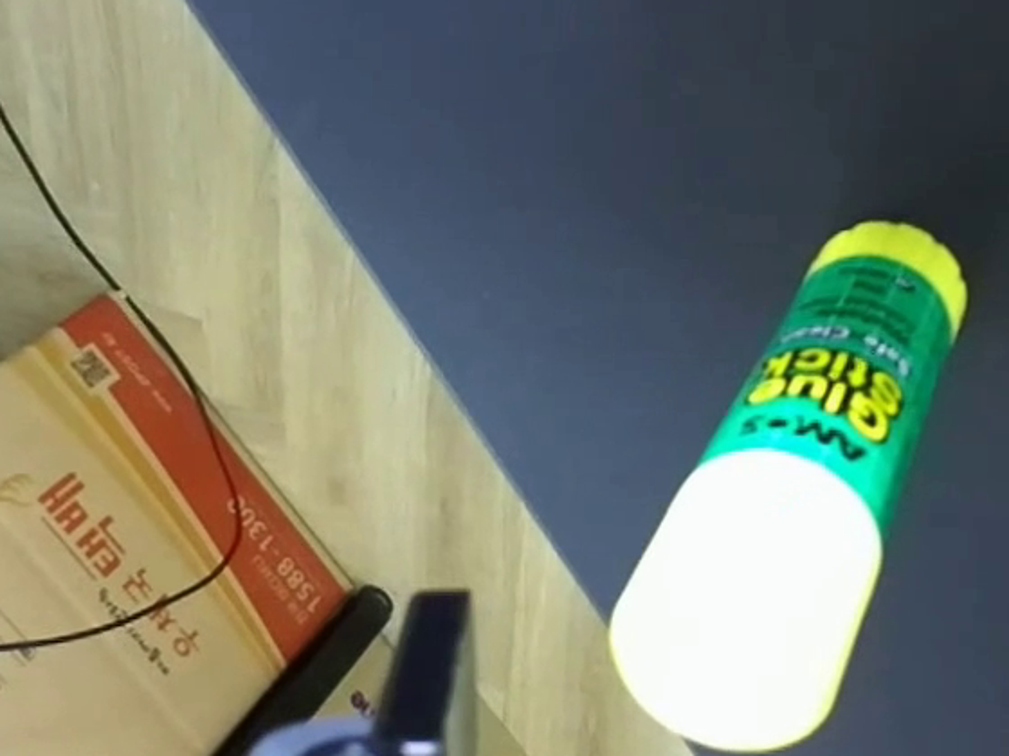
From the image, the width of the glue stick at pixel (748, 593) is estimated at 27 millimeters.
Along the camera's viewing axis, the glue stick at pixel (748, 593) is 169 millimeters out.
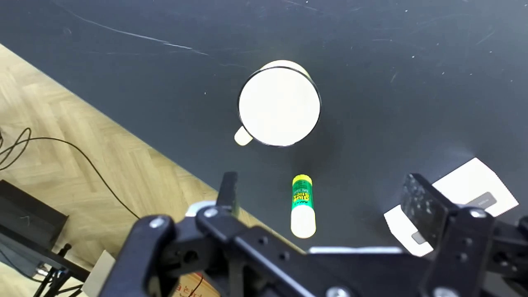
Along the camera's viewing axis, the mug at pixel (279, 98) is 335 millimeters out.
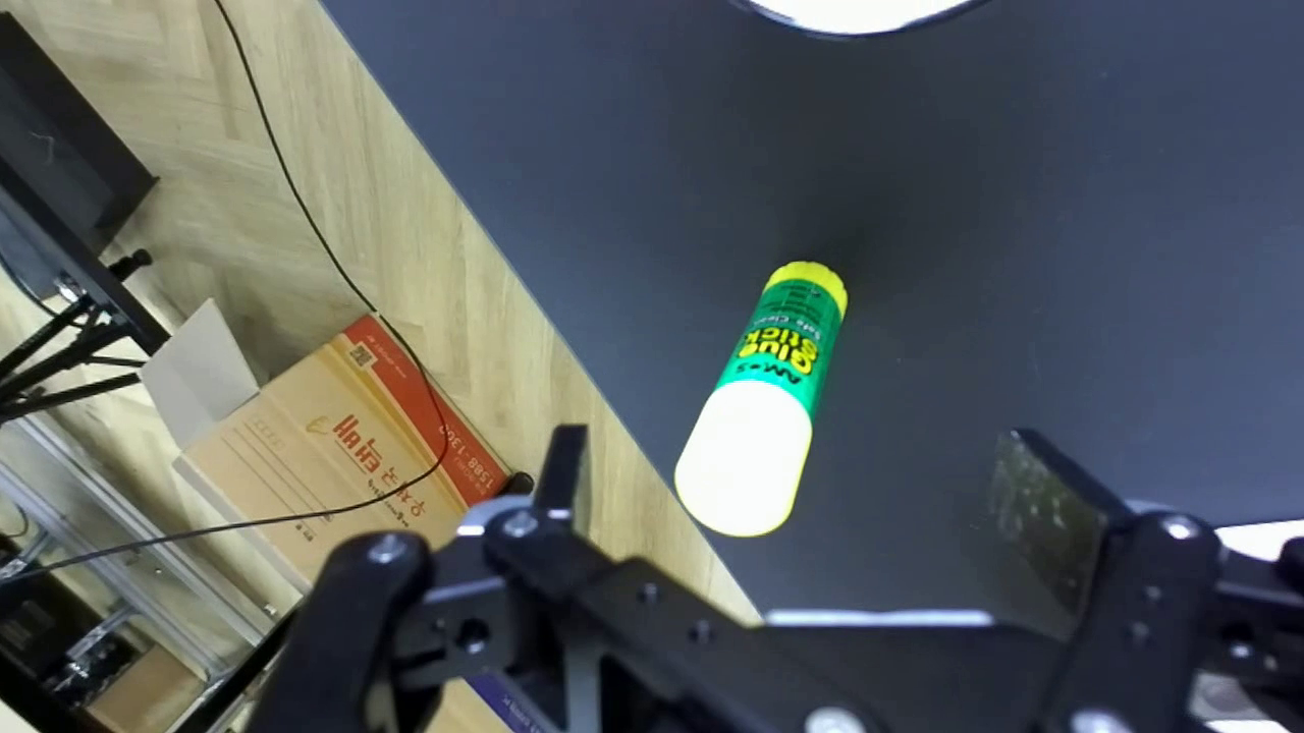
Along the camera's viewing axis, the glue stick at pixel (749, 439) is 188 millimeters out.
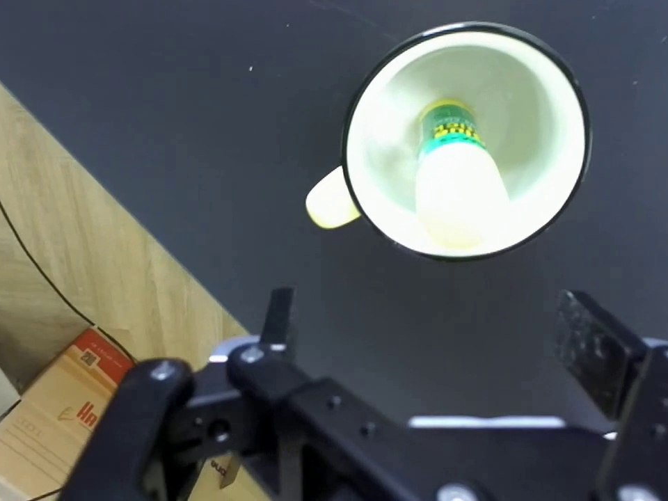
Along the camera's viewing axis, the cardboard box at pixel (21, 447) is 1044 millimeters out.
